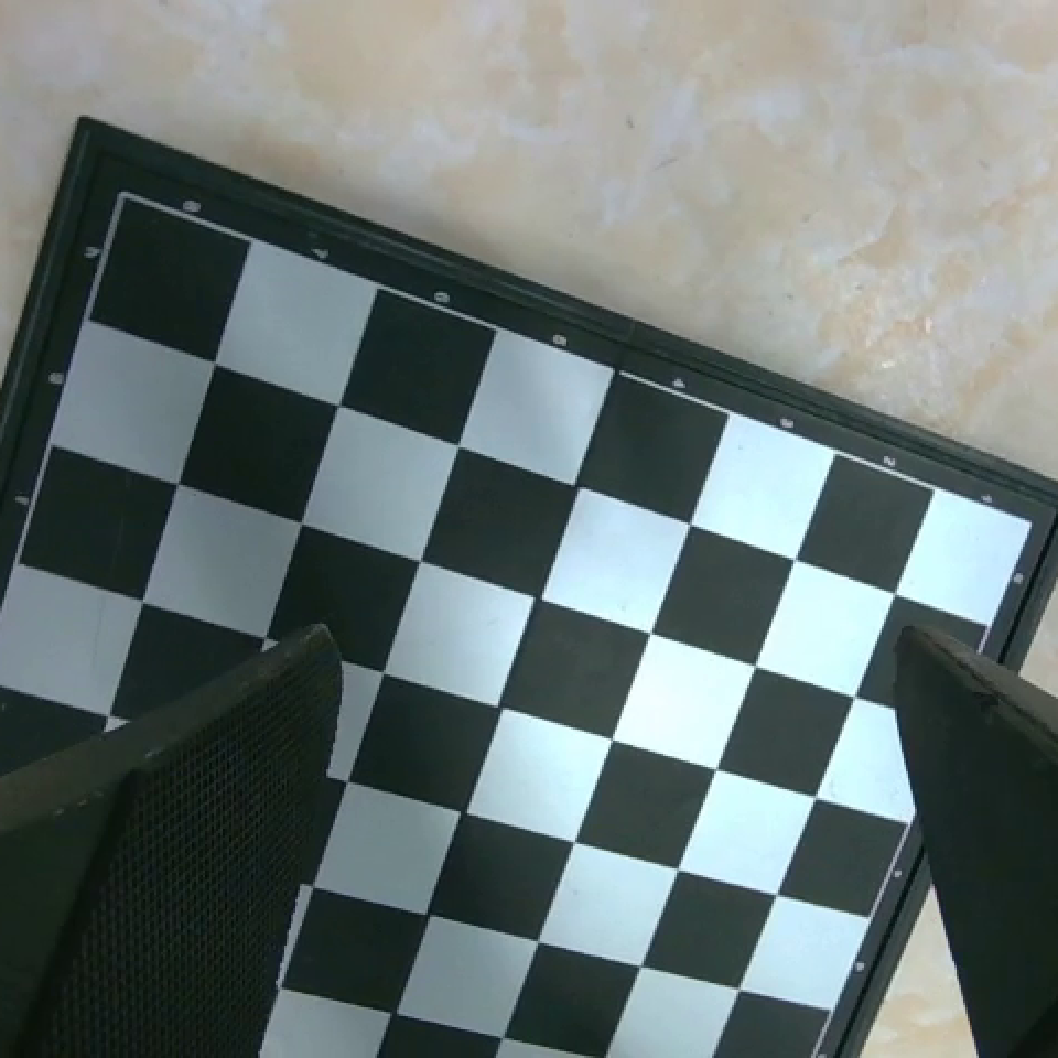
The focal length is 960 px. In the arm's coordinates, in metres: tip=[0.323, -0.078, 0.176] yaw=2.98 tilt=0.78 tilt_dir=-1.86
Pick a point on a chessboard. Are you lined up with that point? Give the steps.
Chessboard: pixel (549, 642)
Spot straight below the gripper: (563, 549)
Gap right in the picture ≈ -0.003 m
Gap up in the picture ≈ -0.029 m
Picture right, in the arm's axes = (cos(yaw), sin(yaw)) = (cos(2.98), sin(2.98)) = (-0.987, 0.161)
Picture up, in the arm's axes = (-sin(yaw), cos(yaw)) = (-0.161, -0.987)
Move = gap right * picture right + gap up * picture up = -0.003 * (-0.987, 0.161) + (-0.029) * (-0.161, -0.987) = (0.008, 0.028) m
Target = tip + move = (0.323, -0.078) + (0.008, 0.028) = (0.331, -0.050) m
Distance to move = sqrt(0.008^2 + 0.028^2) = 0.029 m
Lined up (within 0.02 m)? 0.029 >= 0.02, so no
